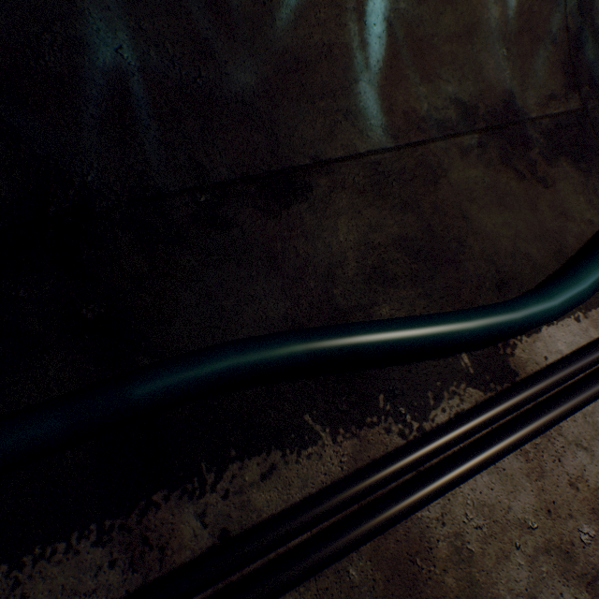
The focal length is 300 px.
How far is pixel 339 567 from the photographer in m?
0.86

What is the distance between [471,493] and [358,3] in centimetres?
191

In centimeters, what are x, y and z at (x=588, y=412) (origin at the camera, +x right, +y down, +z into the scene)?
(111, 44, 116)

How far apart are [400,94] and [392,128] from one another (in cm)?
16

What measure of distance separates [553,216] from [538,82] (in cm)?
76

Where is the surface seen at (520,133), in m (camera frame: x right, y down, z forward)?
(1.12, -0.84, 1.51)

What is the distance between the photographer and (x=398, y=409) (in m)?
1.03

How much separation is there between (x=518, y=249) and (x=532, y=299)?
34 cm

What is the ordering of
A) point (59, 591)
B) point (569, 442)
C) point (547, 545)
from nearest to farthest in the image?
1. point (59, 591)
2. point (547, 545)
3. point (569, 442)

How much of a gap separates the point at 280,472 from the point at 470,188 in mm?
1408

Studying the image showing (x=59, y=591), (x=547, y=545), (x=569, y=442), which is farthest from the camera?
(x=569, y=442)

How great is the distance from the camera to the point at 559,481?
3.44ft

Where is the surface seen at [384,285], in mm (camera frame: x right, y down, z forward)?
(328, -52, 1158)

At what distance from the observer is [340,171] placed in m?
1.23

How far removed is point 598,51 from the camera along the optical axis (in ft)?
5.64

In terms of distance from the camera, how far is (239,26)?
1.11 m

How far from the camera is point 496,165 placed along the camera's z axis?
1.44 metres

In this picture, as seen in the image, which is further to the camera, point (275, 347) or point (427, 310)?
point (427, 310)

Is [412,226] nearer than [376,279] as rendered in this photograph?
No

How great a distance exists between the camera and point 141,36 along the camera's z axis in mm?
1018

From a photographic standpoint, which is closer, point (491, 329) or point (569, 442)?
point (491, 329)

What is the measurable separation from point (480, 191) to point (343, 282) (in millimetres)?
835

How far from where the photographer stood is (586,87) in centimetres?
168
